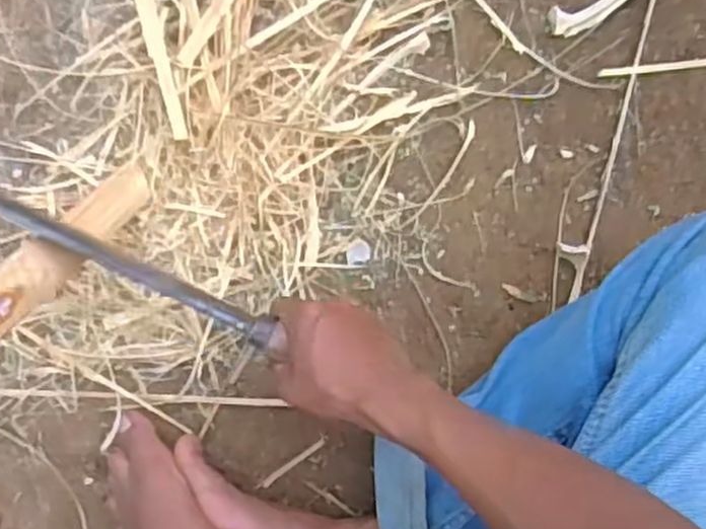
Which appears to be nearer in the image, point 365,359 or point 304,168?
point 365,359

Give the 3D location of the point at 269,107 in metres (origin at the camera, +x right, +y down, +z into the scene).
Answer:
(-0.064, -0.122, 0.659)

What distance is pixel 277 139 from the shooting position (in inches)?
26.01

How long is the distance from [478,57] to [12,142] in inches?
15.57

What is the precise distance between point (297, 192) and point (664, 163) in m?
0.318

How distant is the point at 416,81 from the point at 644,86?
200 mm

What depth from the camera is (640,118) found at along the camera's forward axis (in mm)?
667

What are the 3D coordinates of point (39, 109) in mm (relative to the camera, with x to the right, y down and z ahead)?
(-253, -121, 695)

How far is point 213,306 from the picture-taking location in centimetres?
53.8

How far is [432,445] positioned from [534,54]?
0.385 m

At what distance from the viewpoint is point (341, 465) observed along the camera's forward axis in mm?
641

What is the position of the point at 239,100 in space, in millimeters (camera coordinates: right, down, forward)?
(-86, -127, 657)

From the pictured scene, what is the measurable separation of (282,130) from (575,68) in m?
0.256

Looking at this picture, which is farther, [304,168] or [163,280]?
[304,168]

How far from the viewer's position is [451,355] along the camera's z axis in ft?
2.123

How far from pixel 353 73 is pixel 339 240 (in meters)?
0.138

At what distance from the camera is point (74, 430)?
680 millimetres

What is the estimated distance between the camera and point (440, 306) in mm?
652

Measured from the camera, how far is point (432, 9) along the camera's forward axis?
685 mm

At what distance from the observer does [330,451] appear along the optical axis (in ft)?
2.117
